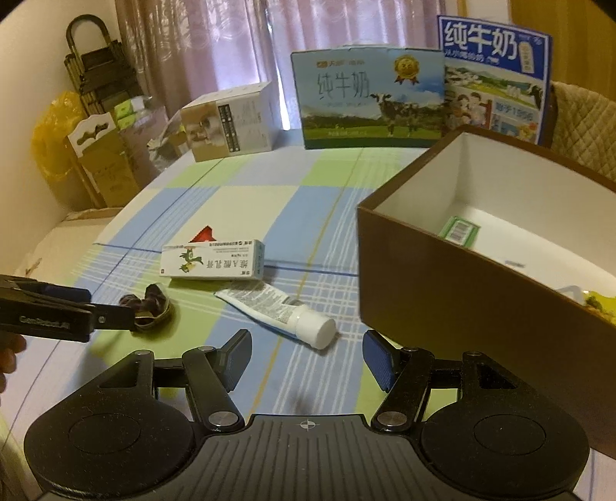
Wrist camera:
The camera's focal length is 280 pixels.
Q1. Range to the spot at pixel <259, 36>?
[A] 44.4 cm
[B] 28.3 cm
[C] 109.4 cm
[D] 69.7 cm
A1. [C] 109.4 cm

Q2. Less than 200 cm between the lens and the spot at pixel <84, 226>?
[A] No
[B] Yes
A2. [B] Yes

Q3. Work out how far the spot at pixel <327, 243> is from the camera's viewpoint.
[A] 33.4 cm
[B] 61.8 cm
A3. [A] 33.4 cm

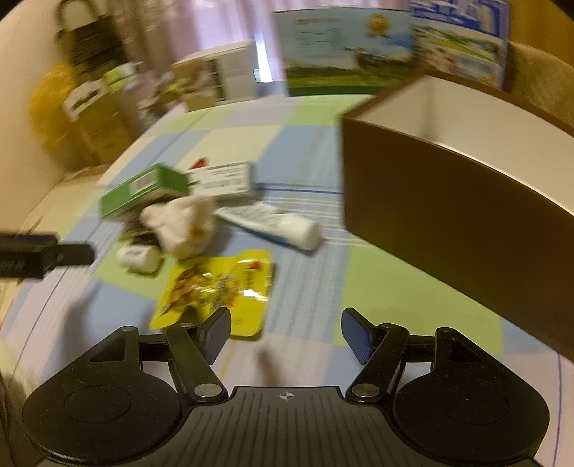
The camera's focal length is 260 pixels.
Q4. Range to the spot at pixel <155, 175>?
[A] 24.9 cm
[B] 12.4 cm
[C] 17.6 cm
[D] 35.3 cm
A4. [A] 24.9 cm

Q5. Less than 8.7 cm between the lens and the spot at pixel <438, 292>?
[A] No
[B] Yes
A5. [A] No

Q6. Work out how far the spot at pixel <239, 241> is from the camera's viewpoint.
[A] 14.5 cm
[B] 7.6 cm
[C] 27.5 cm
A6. [C] 27.5 cm

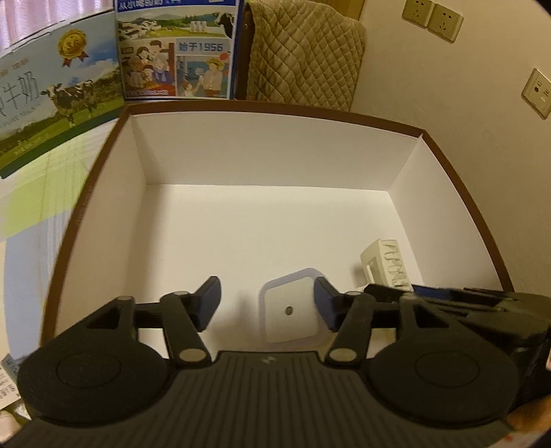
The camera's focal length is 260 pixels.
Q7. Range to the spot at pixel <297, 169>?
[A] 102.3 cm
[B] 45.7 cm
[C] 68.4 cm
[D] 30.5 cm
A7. [D] 30.5 cm

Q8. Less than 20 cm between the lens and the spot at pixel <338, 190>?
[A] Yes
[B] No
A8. [B] No

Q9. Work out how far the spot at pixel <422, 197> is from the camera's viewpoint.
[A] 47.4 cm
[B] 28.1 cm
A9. [B] 28.1 cm

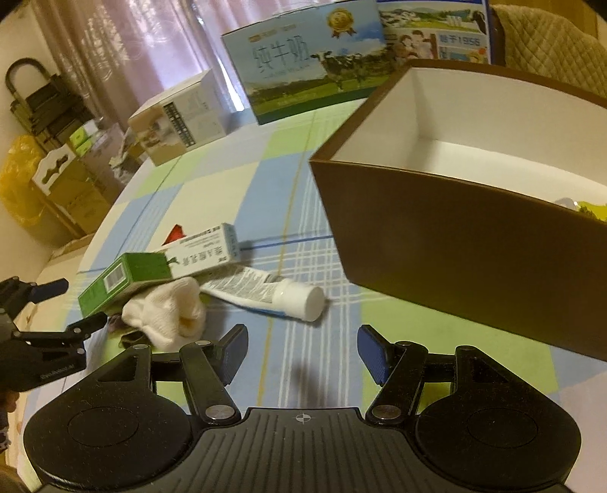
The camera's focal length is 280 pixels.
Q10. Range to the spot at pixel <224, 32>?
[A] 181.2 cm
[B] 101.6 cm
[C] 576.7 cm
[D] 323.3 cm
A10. [B] 101.6 cm

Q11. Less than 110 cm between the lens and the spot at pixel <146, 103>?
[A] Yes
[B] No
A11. [A] Yes

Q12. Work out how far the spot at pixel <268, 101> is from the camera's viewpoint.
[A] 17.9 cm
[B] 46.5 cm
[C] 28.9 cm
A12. [B] 46.5 cm

